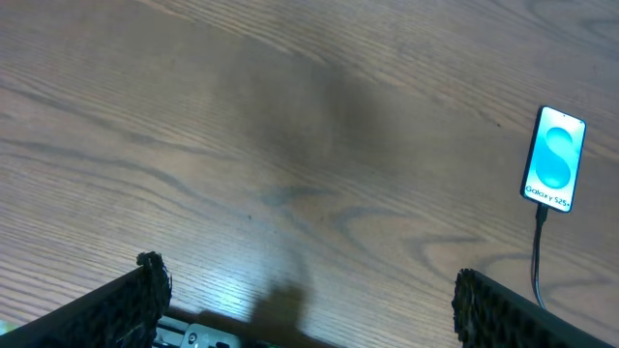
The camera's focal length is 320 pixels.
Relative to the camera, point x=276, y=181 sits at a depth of 42.8 centimetres.
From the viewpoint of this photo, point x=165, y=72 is 44.9 centimetres away.
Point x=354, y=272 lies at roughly 41.2 centimetres from the camera.
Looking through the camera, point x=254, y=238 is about 41.0 centimetres away.
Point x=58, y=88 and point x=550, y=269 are 73.1 centimetres apart.
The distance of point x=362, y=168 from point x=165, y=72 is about 31.2 centimetres.
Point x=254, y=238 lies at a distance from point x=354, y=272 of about 13.8 centimetres.
